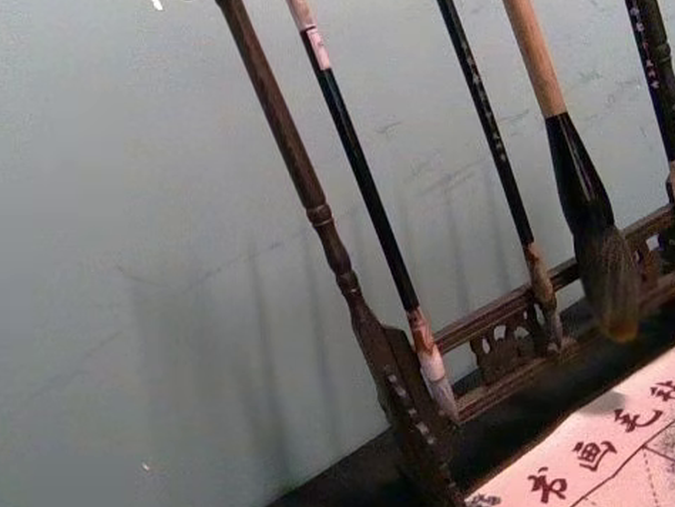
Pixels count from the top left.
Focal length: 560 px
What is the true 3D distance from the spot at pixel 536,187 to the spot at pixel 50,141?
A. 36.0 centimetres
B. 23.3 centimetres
A

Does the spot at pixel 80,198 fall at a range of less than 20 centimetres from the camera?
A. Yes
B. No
B

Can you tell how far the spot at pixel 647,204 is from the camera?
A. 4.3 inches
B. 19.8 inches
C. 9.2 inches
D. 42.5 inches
B

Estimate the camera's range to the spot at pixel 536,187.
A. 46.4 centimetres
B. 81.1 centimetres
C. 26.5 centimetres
A

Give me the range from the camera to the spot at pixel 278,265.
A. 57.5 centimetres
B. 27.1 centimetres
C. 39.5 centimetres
C

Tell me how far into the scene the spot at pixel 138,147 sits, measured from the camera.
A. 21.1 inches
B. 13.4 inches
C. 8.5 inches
B

